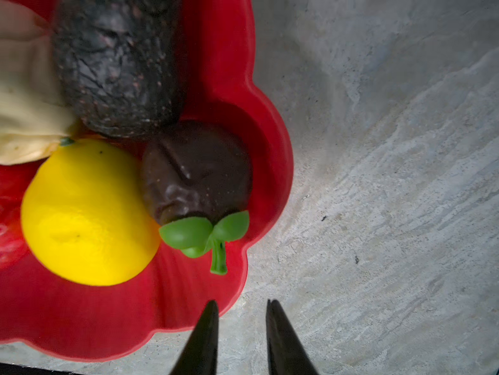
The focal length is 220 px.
Camera view: the red fruit bowl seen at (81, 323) left or right of the gripper? Answer in a sentence.
Answer: To bring the tool in line with the red fruit bowl, nudge it left.
Is the yellow lemon less than 14 cm from the gripper's fingertips? (Y/N)
Answer: Y
Along the gripper frame's vertical axis, how far is the red fruit bowl from where the gripper points? Answer in a sentence.
Answer: In the eye-in-hand camera, the up/down gap between the gripper's aim and the red fruit bowl is 6.5 cm down.
Robot self-check: advance 7 cm in gripper direction; still short of the red fruit bowl? (Y/N)
Answer: N
